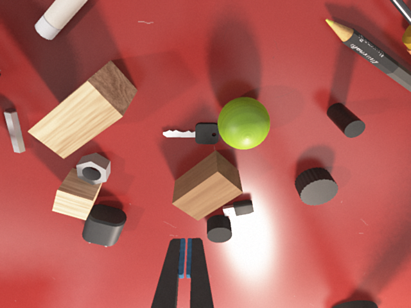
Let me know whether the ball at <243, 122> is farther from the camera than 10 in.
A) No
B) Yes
A
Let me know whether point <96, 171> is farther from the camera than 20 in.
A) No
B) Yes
A
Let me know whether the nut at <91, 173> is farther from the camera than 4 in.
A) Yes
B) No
A
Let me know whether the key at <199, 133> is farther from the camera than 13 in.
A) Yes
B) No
B
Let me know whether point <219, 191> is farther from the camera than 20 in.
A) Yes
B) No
B
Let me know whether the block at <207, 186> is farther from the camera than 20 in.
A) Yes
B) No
B
